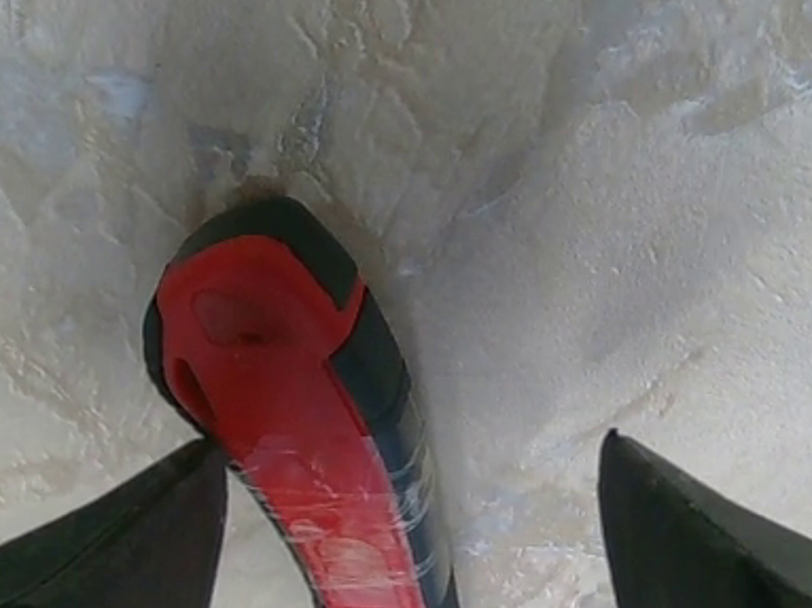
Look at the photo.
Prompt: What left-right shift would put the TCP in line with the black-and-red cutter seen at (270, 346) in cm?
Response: Maybe 2.0 cm to the left.

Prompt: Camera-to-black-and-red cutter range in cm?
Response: About 12.3 cm from the camera.

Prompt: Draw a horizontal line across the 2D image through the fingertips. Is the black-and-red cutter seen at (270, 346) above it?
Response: Yes.

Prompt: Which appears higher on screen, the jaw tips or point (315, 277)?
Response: In the picture, point (315, 277) appears higher than the jaw tips.

